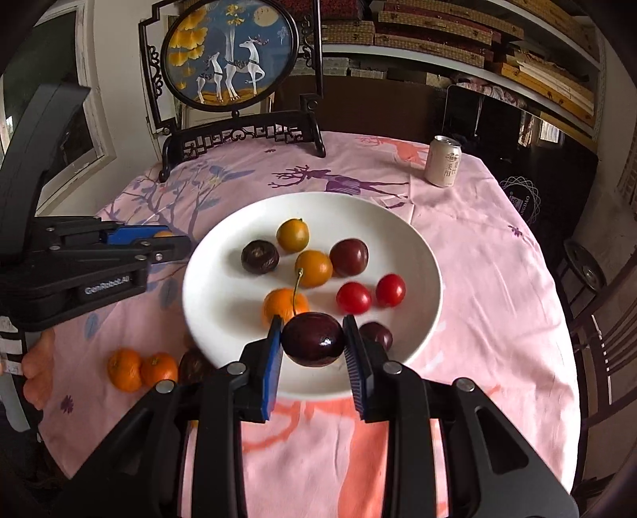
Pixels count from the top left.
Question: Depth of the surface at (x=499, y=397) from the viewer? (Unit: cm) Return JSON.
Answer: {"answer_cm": 14.9}

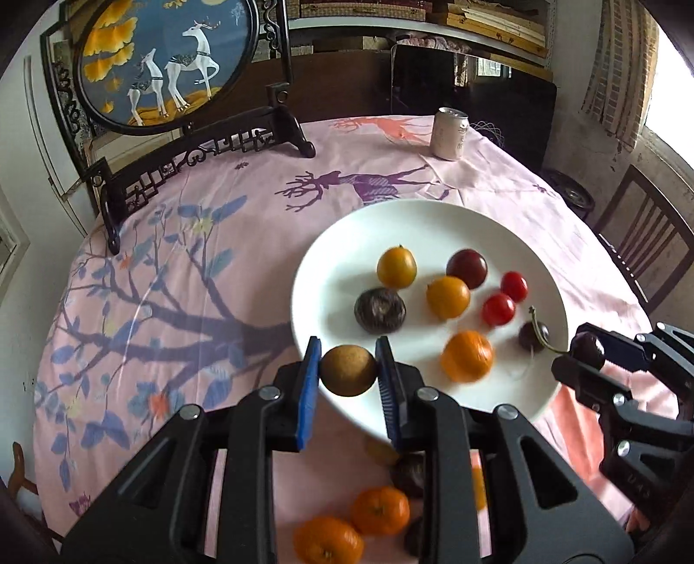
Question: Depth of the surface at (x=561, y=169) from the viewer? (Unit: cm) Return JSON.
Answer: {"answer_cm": 106.4}

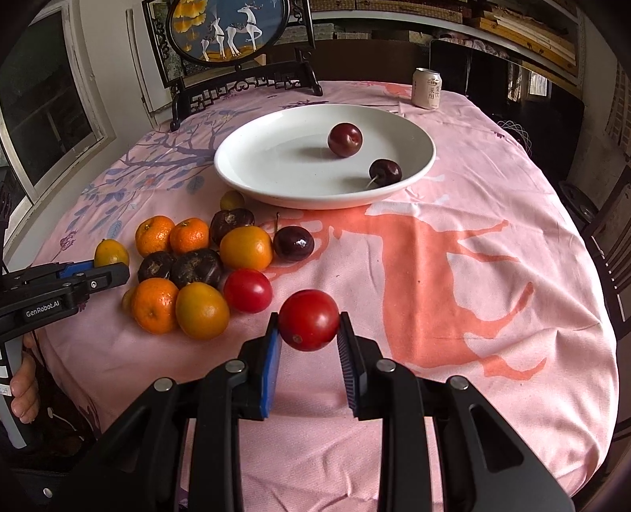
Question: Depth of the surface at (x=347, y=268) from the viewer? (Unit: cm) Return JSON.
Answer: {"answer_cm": 17.9}

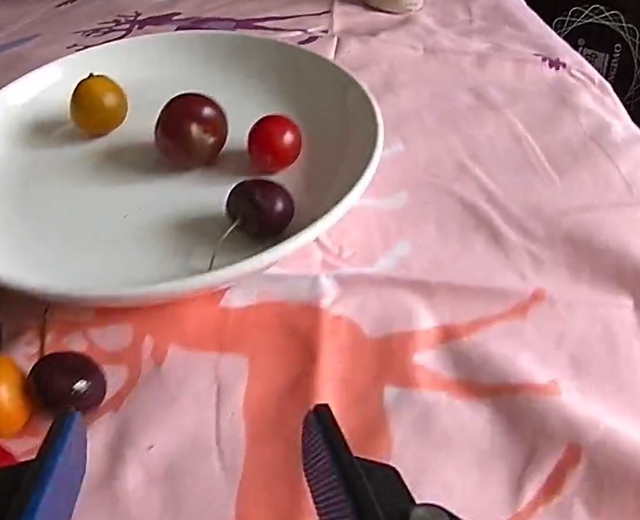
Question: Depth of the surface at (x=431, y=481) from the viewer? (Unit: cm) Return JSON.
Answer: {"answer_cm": 17.5}

